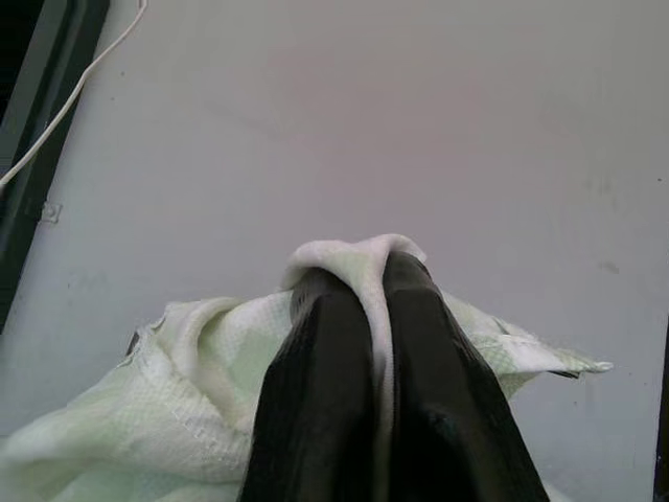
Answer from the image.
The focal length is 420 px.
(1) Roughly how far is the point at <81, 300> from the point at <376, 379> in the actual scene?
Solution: 781 mm
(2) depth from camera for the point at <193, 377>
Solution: 86 mm
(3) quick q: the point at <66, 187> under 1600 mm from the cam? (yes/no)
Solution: yes
